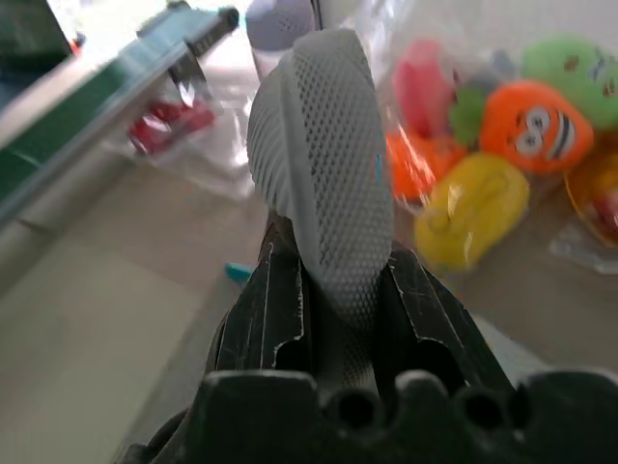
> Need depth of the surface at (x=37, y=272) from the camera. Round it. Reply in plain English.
The range from the camera to the surface at (x=37, y=272) is 36 cm.
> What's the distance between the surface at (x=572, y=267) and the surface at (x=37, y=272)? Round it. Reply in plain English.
Between the surface at (x=572, y=267) and the surface at (x=37, y=272), the distance is 45 cm.
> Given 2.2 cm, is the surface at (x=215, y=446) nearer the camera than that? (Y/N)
N
